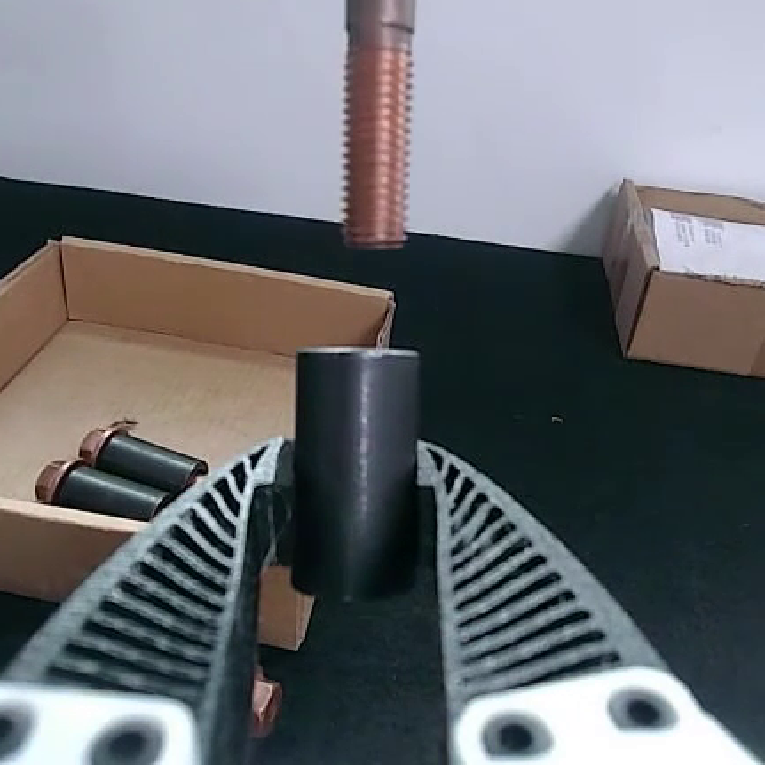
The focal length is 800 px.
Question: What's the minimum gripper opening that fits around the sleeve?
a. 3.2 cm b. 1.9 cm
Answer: b

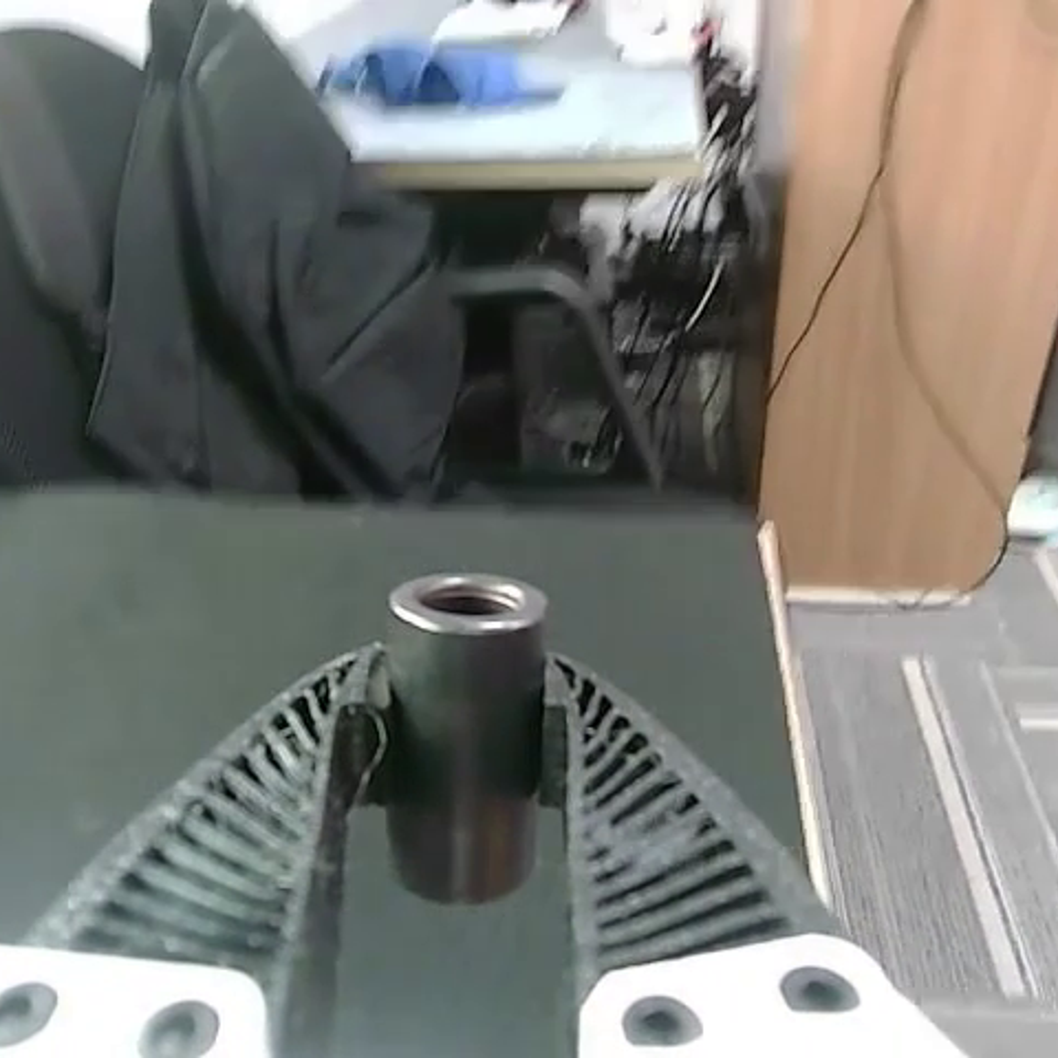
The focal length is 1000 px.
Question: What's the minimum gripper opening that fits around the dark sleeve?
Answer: 1.8 cm

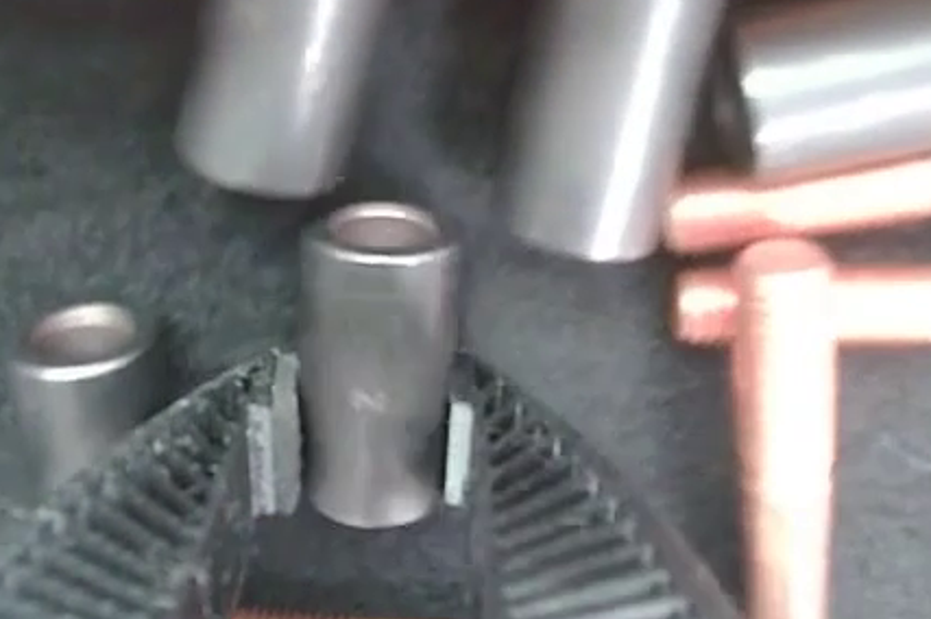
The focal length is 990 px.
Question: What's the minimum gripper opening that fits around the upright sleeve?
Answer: 1.8 cm

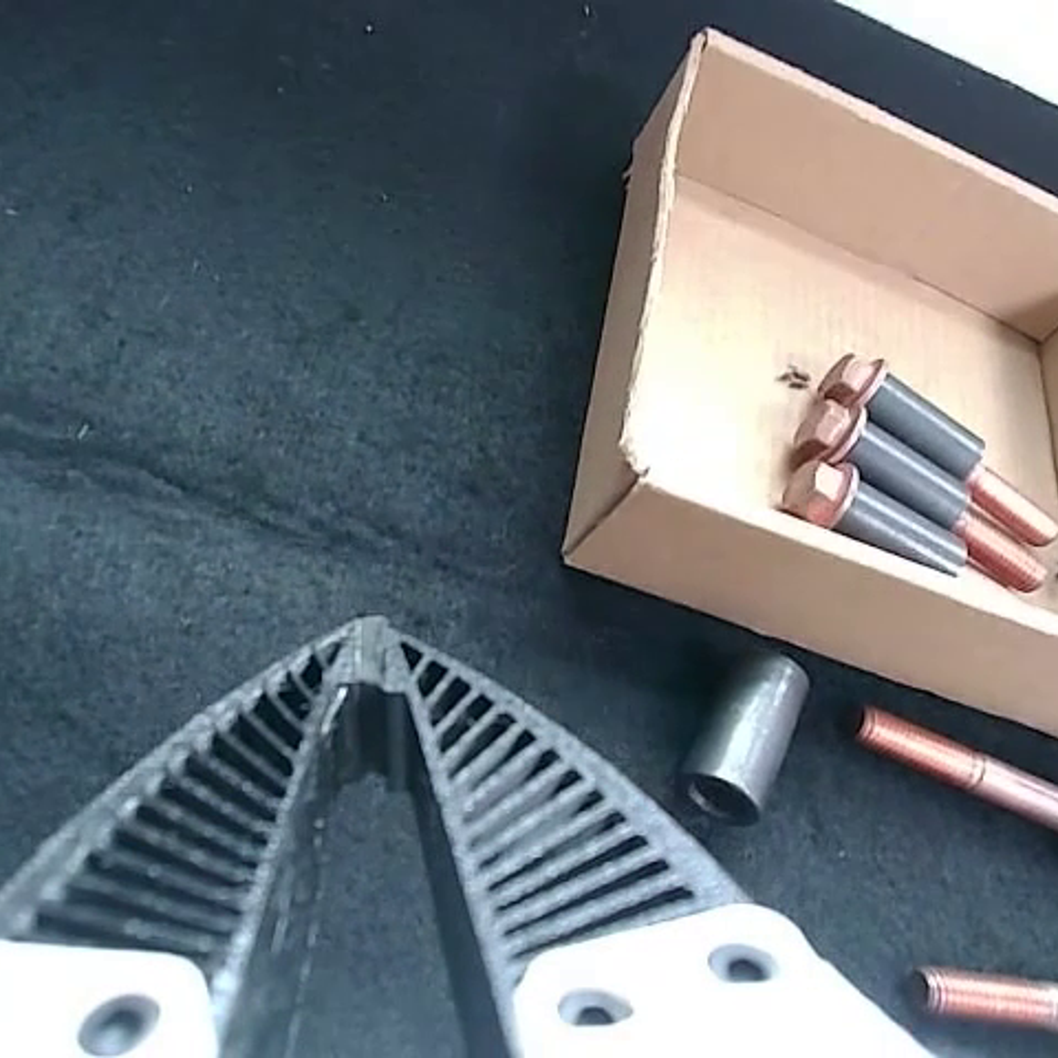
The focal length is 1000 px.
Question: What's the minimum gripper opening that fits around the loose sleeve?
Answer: 1.7 cm

